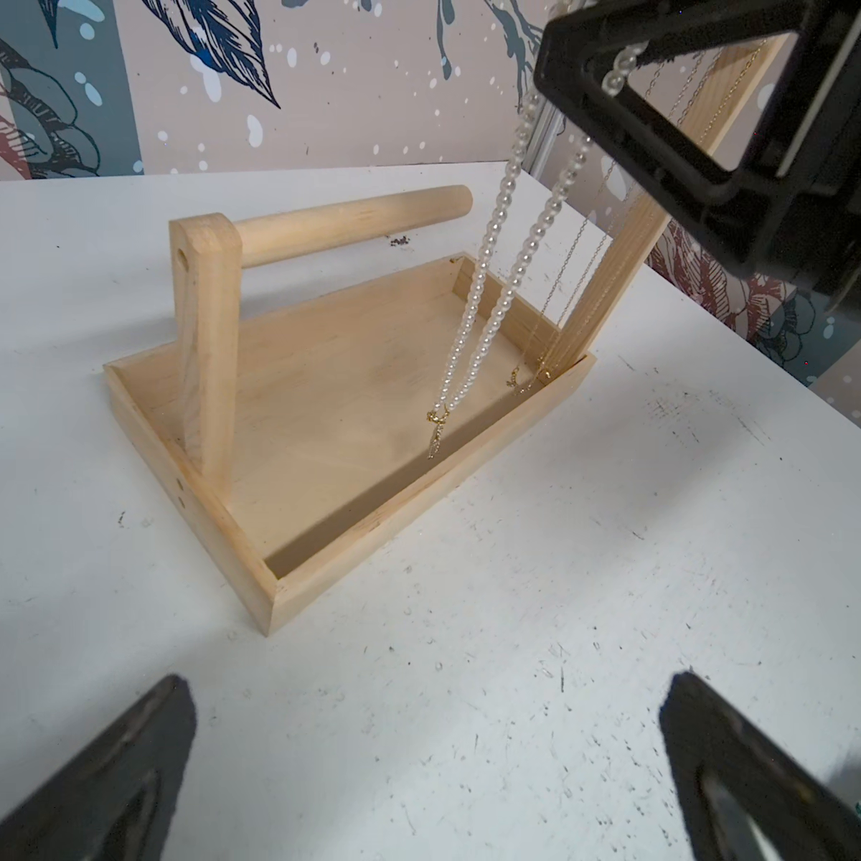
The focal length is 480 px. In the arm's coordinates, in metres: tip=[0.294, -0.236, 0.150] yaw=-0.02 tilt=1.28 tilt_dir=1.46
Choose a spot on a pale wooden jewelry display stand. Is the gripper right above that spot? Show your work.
Pale wooden jewelry display stand: at (268, 414)
Going straight down, the gripper lands at: (325, 820)
Offset right in the image ≈ -0.065 m
Offset up in the image ≈ 0.186 m
Image right, in the arm's axes = (cos(yaw), sin(yaw)) = (cos(-0.02), sin(-0.02)) = (1.000, -0.020)
Image up, in the arm's axes = (-sin(yaw), cos(yaw)) = (0.020, 1.000)
Move = offset right * image right + offset up * image up = -0.065 * (1.000, -0.020) + 0.186 * (0.020, 1.000) = (-0.061, 0.187) m
Goal = tip + move = (0.294, -0.236) + (-0.061, 0.187) = (0.233, -0.049) m
Distance to move = sqrt((-0.061)^2 + 0.187^2) = 0.197 m
Lined up (within 0.02 m)? 0.197 >= 0.02, so no
